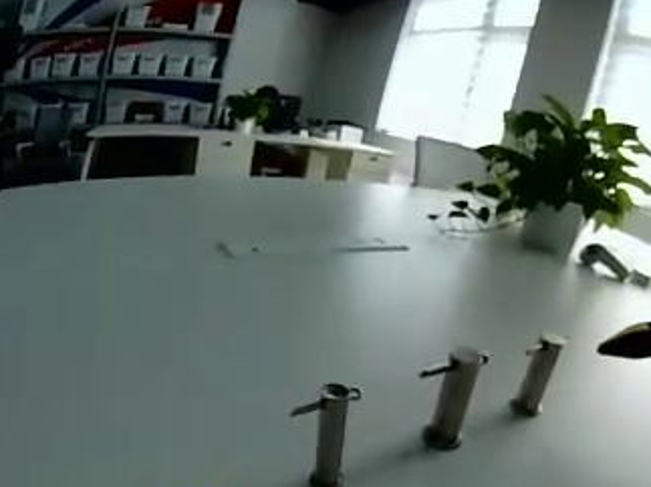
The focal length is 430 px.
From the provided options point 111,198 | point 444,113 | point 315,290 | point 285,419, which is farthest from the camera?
point 444,113

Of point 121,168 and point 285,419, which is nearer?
point 285,419

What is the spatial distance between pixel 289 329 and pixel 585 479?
0.875ft

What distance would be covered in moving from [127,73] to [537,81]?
13.563ft

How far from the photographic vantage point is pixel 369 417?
0.868ft

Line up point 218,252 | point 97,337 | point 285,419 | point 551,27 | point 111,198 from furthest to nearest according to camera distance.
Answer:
point 551,27
point 111,198
point 218,252
point 97,337
point 285,419

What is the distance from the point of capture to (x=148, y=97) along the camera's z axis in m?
4.518

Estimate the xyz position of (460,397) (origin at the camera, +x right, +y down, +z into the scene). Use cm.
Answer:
(7.7, 9.0, 23.0)

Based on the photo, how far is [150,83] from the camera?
4484mm

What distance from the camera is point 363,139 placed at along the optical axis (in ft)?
14.806

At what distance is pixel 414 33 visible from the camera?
13.212 ft

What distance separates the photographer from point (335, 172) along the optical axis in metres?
3.449

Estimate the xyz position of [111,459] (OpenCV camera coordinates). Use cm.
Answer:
(-13.0, 10.9, 20.0)

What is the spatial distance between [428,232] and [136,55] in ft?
15.596

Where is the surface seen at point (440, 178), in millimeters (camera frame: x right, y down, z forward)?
(477, -288, 1781)

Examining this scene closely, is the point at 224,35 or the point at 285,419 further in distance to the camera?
the point at 224,35

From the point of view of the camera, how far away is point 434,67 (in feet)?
12.287

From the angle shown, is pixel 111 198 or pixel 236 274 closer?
pixel 236 274

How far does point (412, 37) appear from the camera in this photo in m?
4.049

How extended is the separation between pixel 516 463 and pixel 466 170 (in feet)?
5.742

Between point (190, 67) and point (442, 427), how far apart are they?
5.164 metres

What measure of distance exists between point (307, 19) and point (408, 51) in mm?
1745

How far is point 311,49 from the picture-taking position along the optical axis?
5221 millimetres
